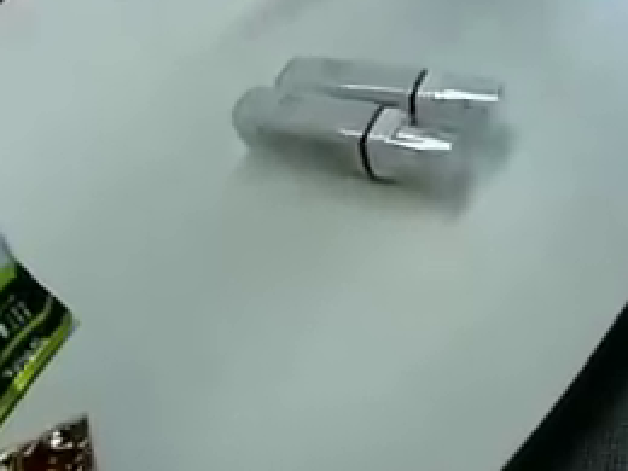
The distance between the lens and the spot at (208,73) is 35.5 cm.
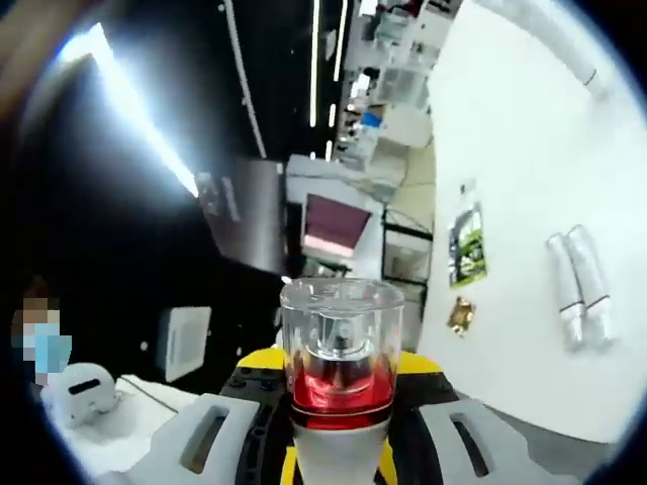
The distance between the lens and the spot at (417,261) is 214.2 cm.
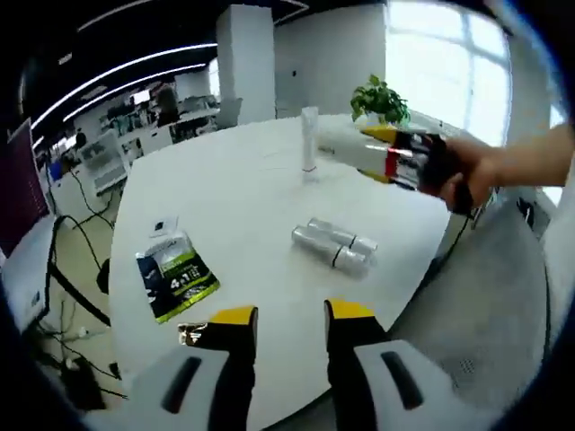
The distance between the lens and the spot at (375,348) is 5.4 cm.
